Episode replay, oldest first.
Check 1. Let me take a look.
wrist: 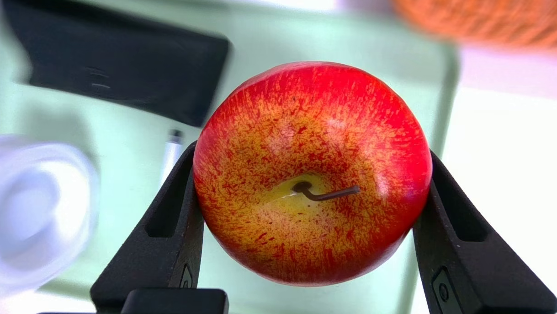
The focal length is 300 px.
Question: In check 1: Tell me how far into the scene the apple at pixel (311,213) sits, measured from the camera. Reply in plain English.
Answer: The apple at pixel (311,213) sits 3.4 inches from the camera.

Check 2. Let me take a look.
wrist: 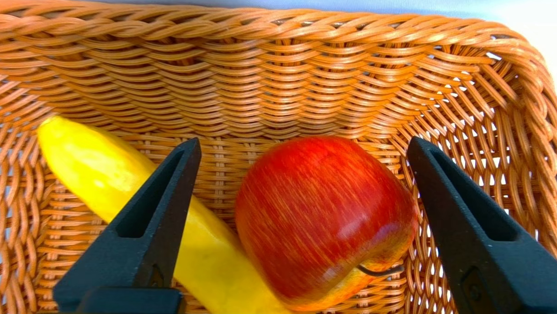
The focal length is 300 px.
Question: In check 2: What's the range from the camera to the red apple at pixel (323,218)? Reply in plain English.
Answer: Along the camera's viewing axis, the red apple at pixel (323,218) is 4.6 inches out.

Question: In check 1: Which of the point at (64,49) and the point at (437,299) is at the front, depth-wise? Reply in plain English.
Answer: Of the point at (64,49) and the point at (437,299), the lower depth value goes to the point at (437,299).

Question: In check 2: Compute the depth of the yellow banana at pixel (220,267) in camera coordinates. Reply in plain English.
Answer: The camera depth at the yellow banana at pixel (220,267) is 5.7 inches.

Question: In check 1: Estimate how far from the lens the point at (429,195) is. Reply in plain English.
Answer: The distance between the lens and the point at (429,195) is 3.5 inches.

